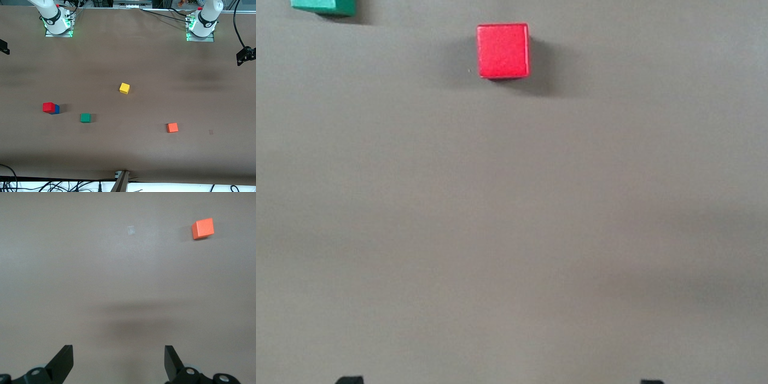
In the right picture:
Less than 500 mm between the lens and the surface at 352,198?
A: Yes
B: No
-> B: No
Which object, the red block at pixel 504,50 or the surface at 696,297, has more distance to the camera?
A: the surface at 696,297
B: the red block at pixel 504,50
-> A: the surface at 696,297
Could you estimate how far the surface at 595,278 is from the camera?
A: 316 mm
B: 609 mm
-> B: 609 mm
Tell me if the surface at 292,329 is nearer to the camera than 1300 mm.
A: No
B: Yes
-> B: Yes
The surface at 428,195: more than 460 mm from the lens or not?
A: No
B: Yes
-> B: Yes
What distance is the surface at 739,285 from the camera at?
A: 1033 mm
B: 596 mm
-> B: 596 mm
